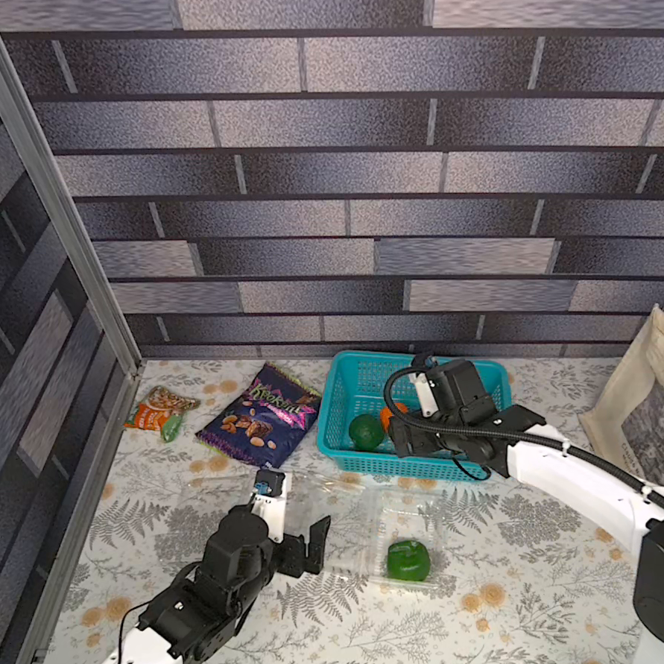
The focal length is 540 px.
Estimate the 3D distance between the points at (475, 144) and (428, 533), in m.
0.677
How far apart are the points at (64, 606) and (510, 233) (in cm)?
102.8
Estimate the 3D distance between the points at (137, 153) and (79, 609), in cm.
76.4
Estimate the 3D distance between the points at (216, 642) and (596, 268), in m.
0.976
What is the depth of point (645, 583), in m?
0.501
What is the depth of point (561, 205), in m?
0.997
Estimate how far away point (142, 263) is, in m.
1.078
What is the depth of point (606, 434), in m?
1.070
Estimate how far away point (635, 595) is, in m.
0.524
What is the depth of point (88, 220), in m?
1.002
